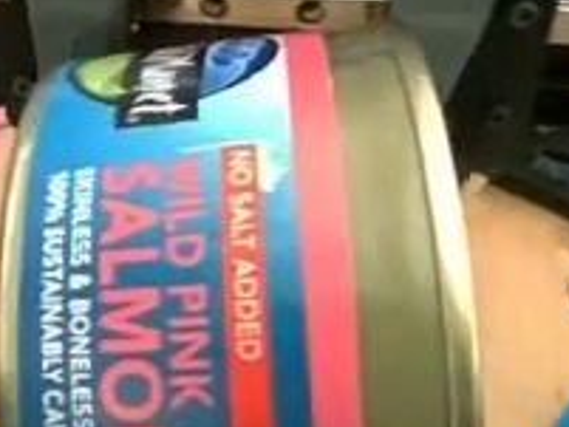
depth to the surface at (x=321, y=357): 0.089m
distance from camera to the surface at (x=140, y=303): 0.091m
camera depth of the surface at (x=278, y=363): 0.089m
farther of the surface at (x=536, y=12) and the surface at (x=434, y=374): The surface at (x=536, y=12)
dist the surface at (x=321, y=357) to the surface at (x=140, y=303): 0.019m
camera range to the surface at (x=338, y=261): 0.092m
